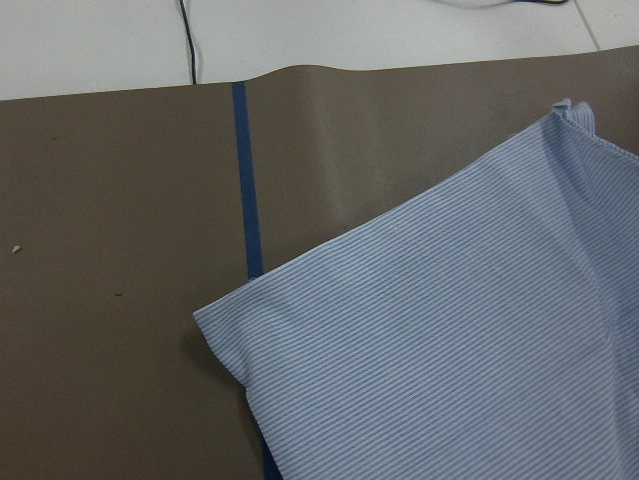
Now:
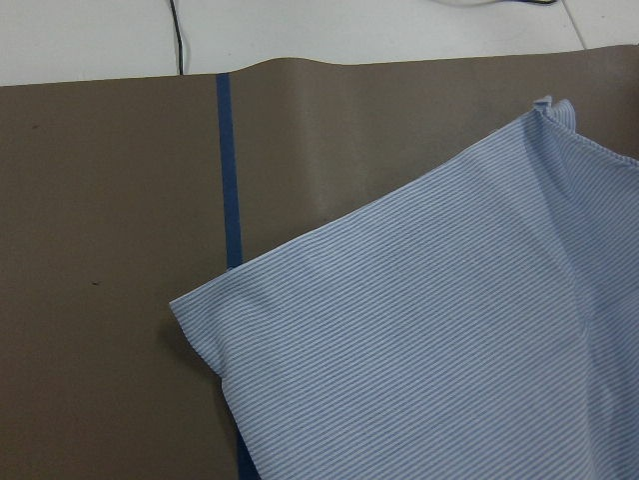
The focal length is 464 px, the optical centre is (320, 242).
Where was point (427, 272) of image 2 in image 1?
[449, 278]
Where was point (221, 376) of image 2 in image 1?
[245, 386]
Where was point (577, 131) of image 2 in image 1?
[597, 134]
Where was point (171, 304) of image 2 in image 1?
[195, 315]
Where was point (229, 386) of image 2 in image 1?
[254, 396]
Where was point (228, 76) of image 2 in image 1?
[243, 84]
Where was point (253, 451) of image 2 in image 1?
[279, 461]
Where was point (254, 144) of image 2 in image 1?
[271, 152]
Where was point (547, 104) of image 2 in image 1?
[566, 107]
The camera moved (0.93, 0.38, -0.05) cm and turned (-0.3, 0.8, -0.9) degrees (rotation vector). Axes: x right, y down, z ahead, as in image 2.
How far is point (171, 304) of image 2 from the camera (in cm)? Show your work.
Same point in image 1: (195, 315)
Lens distortion: small
Without the rotation = (195, 315) rotated by (0.3, -0.8, 0.9) degrees = (187, 311)
Disparity in x = 187 - 171 = 16 px
Pixels from centre = 187 - 320 = -133 px
Depth = (focal length · move right - pixels from centre · move ahead) / disparity = (464 · 0.93 - (-133) · (-0.05)) / 16 = (431.52 - 6.65) / 16 = 424.87 / 16 = 26.6 cm
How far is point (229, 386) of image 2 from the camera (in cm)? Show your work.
Same point in image 1: (254, 396)
Lens distortion: small
Without the rotation = (254, 396) rotated by (0.3, -0.8, 0.9) degrees = (245, 393)
Disparity in x = 245 - 229 = 16 px
Pixels from centre = 245 - 320 = -75 px
Depth = (focal length · move right - pixels from centre · move ahead) / disparity = (464 · 0.93 - (-75) · (-0.05)) / 16 = (431.52 - 3.75) / 16 = 427.77 / 16 = 26.7 cm
